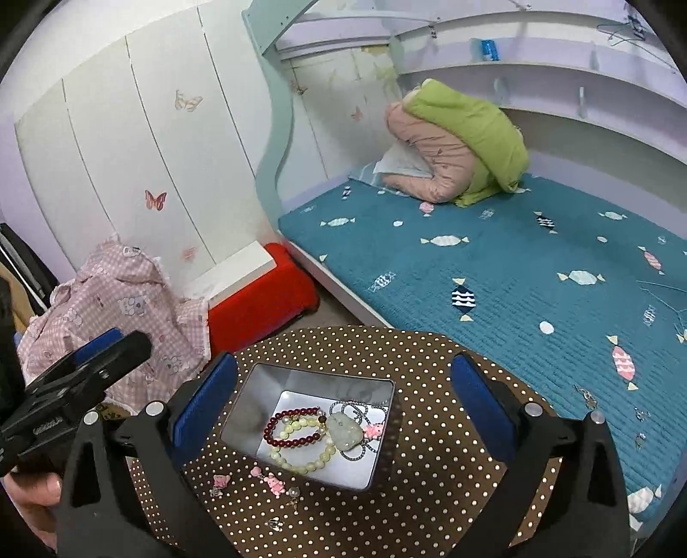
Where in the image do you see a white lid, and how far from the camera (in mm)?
(242, 271), 1192 mm

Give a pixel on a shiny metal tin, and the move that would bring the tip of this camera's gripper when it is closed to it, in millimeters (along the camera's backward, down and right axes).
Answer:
(378,391), offset (-90, 62, 31)

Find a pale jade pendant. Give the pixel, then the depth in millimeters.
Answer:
[344,432], 220 millimeters

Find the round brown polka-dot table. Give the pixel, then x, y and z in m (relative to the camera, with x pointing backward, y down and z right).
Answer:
[430,464], at (-0.187, 0.166, 0.079)

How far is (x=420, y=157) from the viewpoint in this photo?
1.081 metres

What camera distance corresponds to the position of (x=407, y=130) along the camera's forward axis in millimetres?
1031

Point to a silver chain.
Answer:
(363, 412)

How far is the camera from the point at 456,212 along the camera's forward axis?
1.000 m

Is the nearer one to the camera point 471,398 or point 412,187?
point 471,398

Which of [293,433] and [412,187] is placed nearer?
[293,433]

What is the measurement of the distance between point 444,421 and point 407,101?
3.950 ft

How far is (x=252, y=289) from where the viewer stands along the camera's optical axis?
1.149 m

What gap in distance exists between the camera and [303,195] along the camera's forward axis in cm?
144.9

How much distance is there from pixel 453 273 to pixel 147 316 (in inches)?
44.15

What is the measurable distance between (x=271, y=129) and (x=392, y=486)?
1.448 m

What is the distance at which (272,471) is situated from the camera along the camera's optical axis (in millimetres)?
216

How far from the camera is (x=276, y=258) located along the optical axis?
1280mm

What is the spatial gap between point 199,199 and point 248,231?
1.097 feet

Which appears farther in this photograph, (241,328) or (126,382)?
(241,328)

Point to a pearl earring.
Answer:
[294, 494]

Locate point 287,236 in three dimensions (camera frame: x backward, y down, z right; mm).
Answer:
(-1295, -217, -275)

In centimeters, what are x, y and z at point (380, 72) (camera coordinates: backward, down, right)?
(-129.8, -132.2, 24.2)

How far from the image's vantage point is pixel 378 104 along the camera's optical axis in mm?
1404
